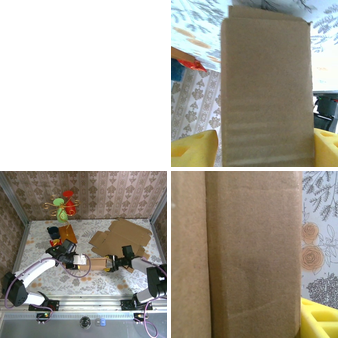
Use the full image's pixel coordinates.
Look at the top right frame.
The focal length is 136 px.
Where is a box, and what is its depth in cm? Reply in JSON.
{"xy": [266, 90], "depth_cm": 7.5}
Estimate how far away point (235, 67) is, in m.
0.072
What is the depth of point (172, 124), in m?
0.780
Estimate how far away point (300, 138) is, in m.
0.078
